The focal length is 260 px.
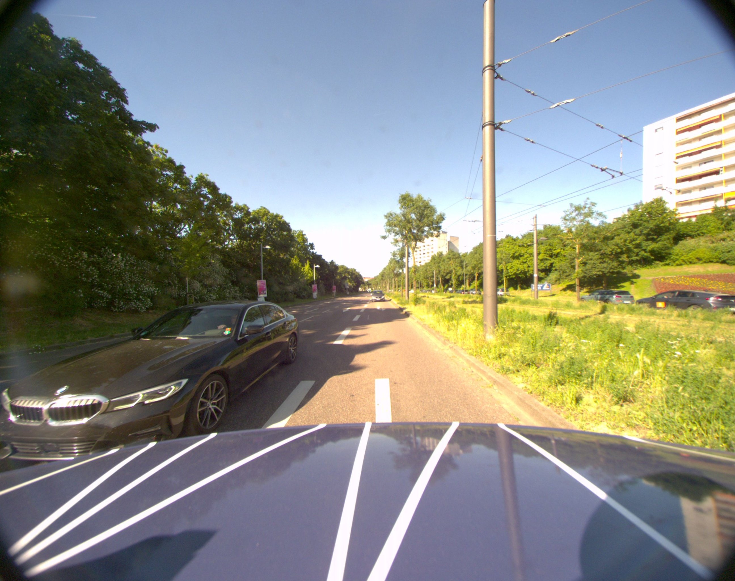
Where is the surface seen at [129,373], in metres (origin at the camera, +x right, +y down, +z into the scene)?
(-2.53, 0.84, 2.73)

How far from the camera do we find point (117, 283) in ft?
47.1

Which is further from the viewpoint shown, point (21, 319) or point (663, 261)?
point (663, 261)

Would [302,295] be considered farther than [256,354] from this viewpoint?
Yes

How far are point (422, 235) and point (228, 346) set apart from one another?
15645 millimetres

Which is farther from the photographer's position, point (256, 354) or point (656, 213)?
point (656, 213)

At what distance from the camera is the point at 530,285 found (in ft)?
165

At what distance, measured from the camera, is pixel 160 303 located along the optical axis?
54.4 ft

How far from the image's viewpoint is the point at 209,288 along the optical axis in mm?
22866

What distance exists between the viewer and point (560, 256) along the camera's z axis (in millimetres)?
44979

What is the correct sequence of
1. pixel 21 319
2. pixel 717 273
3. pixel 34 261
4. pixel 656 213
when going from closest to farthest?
pixel 21 319
pixel 34 261
pixel 717 273
pixel 656 213

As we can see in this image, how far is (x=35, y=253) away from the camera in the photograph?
11.9 meters

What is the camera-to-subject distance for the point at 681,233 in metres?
36.3

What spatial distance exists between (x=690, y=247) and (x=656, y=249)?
358cm

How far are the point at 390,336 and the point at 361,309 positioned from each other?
1383 cm

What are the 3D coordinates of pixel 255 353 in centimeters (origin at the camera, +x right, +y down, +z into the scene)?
(-180, 95, 408)

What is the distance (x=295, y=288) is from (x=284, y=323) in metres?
42.3

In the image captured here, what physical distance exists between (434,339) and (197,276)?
2207 centimetres

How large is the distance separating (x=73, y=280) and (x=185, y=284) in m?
7.85

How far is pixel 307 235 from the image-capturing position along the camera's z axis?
2220 inches

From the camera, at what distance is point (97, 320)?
12.7 m

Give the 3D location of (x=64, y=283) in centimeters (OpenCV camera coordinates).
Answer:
(-1462, -48, 1240)

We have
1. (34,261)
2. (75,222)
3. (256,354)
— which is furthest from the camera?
(34,261)
